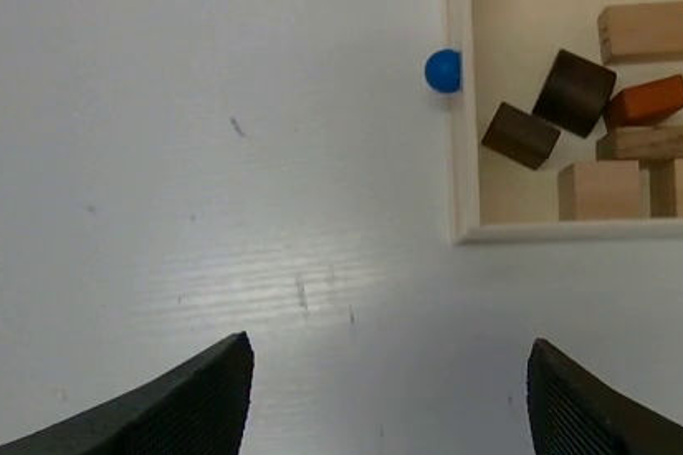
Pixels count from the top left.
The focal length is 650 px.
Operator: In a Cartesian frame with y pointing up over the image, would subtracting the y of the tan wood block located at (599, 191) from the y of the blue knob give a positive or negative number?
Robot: positive
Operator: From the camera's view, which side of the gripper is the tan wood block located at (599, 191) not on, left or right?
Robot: left
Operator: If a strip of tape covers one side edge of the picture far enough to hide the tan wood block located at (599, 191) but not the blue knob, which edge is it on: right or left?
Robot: right
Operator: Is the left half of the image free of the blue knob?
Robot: yes
